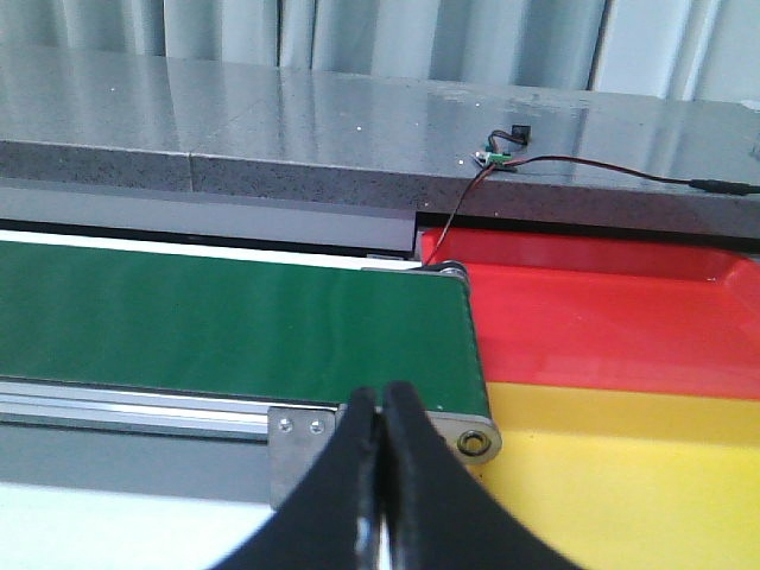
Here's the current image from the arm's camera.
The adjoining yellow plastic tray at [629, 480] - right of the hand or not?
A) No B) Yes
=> B
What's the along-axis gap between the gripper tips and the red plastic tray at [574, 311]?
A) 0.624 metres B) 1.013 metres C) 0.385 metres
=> C
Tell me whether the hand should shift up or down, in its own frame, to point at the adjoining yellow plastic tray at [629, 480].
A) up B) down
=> B
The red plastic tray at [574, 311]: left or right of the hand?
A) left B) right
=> B
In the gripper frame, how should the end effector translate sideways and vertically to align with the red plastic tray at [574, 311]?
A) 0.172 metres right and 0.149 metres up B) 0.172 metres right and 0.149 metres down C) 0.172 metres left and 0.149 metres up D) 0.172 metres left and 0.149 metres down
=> B
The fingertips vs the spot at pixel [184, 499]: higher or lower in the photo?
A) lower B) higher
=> B
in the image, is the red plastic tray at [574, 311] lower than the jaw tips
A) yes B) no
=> B
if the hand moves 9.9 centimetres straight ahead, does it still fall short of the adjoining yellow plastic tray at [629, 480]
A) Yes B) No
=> A
